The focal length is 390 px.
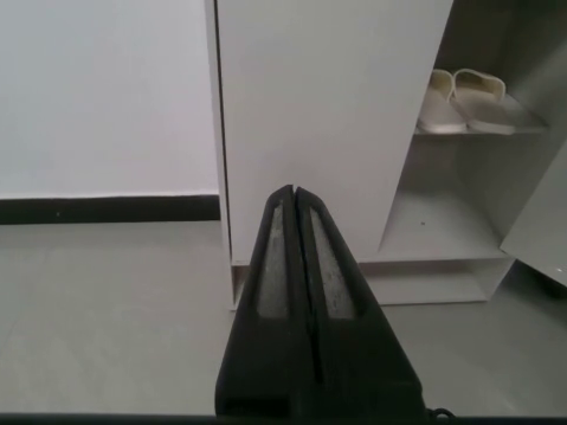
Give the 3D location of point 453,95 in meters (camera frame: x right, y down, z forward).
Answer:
(0.291, -0.201, 0.684)

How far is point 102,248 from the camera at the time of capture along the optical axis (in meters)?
0.887

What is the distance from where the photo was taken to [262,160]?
53.3 cm

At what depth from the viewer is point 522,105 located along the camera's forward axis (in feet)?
2.316

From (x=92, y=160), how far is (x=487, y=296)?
2.932ft

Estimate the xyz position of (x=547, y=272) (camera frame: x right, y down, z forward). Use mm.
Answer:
(453, 104, 690)

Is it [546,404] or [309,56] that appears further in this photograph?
[546,404]

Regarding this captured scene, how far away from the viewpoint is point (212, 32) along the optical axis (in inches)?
16.10

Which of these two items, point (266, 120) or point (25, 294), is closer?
point (266, 120)

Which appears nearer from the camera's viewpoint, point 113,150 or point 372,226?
point 372,226

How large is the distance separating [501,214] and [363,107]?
1.424 feet

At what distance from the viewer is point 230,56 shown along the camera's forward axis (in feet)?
1.430

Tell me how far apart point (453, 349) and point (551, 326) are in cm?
22.7

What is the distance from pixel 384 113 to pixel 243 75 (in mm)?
190

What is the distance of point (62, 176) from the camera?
86.2 centimetres

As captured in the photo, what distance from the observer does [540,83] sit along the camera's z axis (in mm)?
664

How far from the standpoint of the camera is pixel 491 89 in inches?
26.99
